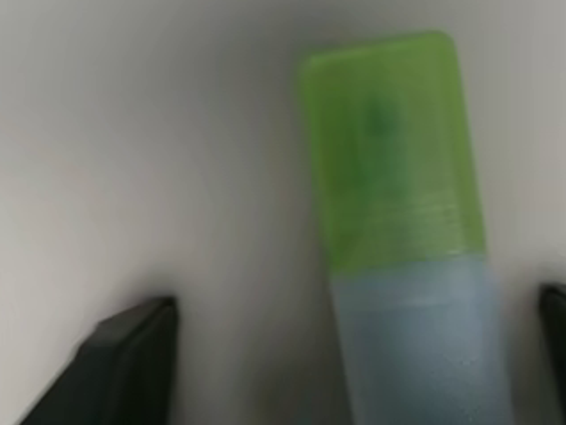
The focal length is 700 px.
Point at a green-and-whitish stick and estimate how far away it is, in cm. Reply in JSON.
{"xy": [410, 219], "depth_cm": 10.9}
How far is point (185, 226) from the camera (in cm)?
12.0
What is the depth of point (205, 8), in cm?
11.7
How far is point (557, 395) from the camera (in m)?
0.120
